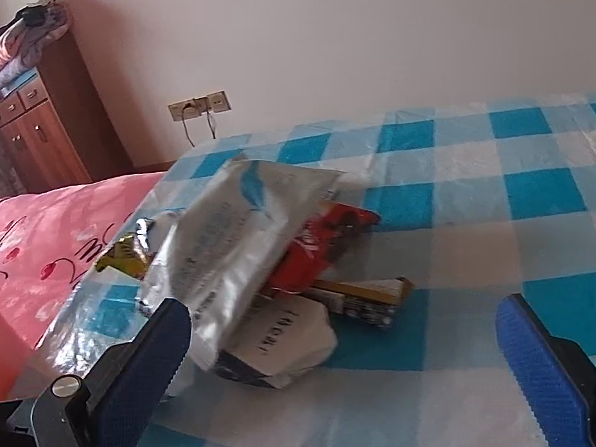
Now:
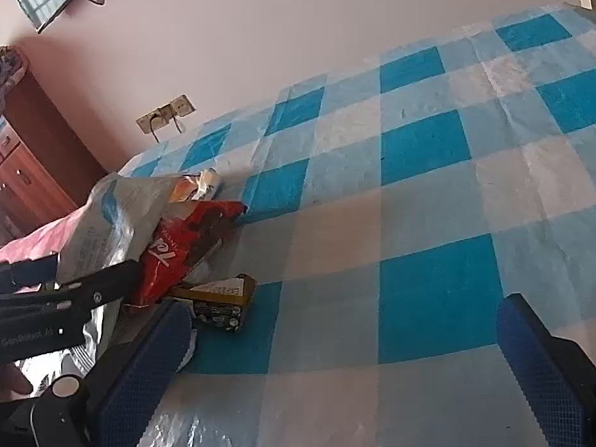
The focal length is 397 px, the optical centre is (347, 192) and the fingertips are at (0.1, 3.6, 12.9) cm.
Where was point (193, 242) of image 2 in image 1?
[331, 240]
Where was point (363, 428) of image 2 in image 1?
[523, 417]
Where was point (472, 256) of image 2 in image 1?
out of view
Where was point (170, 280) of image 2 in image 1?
[313, 272]
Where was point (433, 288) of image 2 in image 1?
[570, 307]
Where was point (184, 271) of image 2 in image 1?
[324, 266]
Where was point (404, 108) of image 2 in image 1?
[521, 157]
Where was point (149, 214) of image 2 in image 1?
[307, 204]
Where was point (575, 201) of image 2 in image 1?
out of view
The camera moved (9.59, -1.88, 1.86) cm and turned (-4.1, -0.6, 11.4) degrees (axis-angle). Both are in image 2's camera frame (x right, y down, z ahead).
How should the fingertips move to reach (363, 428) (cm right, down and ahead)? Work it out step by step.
In image 1: (523, 417)
Lens distortion: too large to triangulate
Depth: about 13.7 cm
Right of the camera: about 0.7 cm
Down from the camera: about 9.3 cm
From the fingertips = (right, down, depth) - fingertips = (0.7, 9.3, 13.7) - (0.1, 3.6, 12.9) = (0.6, 5.7, 0.8) cm
Would closing now pinch that exact spot? no
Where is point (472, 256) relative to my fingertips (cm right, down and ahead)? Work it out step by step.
In image 1: out of view, so can't triangulate
Depth: about 17.4 cm
Right of the camera: about 5.7 cm
Down from the camera: about 2.9 cm
From the fingertips = (right, down, depth) - fingertips = (5.7, 2.9, 17.4) - (0.1, 3.6, 12.9) = (5.6, -0.7, 4.5) cm
Would closing now pinch that exact spot? no
